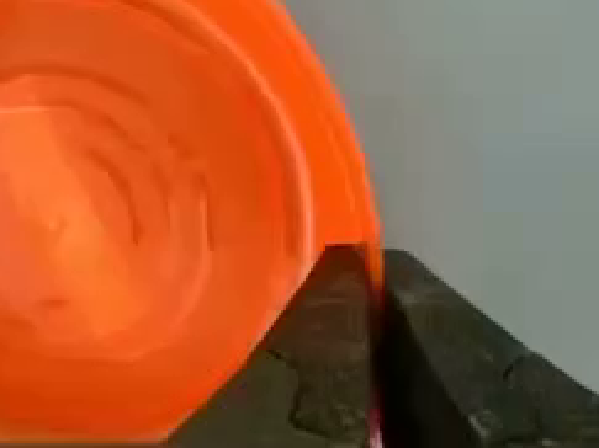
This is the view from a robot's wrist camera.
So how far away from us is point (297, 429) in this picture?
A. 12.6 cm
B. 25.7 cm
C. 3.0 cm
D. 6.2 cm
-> D
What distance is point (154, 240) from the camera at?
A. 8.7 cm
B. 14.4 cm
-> B
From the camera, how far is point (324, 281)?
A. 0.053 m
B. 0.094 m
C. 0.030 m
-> B
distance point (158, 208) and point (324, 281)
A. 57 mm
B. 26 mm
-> A
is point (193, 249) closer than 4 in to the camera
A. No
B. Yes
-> A
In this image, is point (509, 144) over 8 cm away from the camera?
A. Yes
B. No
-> A
